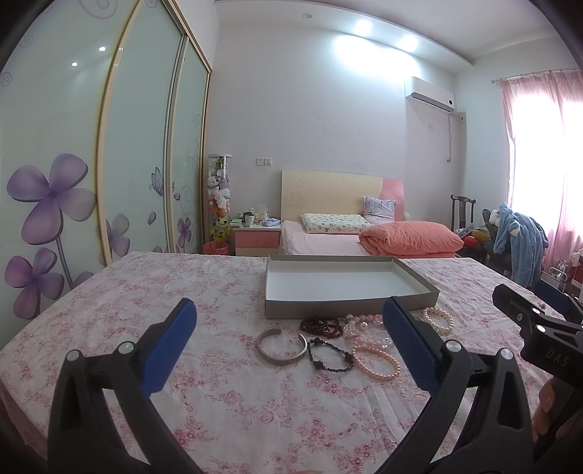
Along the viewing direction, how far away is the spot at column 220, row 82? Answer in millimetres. Roughly 2008 millimetres.
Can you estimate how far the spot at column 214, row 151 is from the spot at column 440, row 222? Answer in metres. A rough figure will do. About 3.09 metres apart.
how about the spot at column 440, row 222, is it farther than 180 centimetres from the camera Yes.
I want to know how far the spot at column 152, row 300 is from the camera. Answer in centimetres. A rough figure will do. About 34 centimetres.
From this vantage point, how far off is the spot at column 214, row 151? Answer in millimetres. Maybe 2217 millimetres.
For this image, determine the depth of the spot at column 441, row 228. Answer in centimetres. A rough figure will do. Approximately 138 centimetres.
